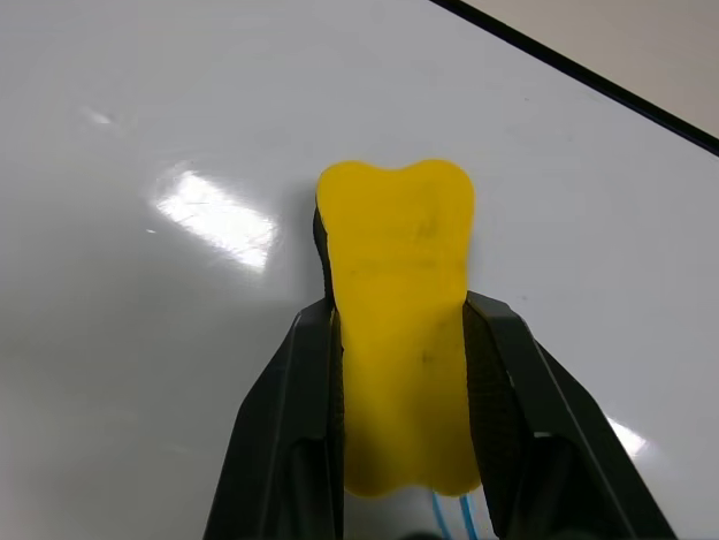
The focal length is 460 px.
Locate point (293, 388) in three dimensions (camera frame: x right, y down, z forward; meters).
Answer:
(-0.010, 0.018, 0.067)

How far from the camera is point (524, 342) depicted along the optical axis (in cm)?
7.5

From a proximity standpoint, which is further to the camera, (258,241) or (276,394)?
(258,241)

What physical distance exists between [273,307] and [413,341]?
39 millimetres

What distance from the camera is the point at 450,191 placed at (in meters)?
0.100

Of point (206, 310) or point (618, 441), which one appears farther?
point (206, 310)

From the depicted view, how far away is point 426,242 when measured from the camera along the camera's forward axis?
0.097 m

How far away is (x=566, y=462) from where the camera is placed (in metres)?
0.062

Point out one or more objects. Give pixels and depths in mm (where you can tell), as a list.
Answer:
- drawings (464,508)
- eraser (399,341): 90 mm

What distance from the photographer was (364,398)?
8.7cm

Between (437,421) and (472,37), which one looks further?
(472,37)

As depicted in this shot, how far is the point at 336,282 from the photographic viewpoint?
0.093 m

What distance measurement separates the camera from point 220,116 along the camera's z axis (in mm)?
118

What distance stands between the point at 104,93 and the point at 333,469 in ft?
0.355

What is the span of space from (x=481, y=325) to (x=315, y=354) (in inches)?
1.20

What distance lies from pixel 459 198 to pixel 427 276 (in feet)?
0.063

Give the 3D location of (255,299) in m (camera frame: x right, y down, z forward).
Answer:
(-0.026, 0.007, 0.112)

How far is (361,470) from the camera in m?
0.086
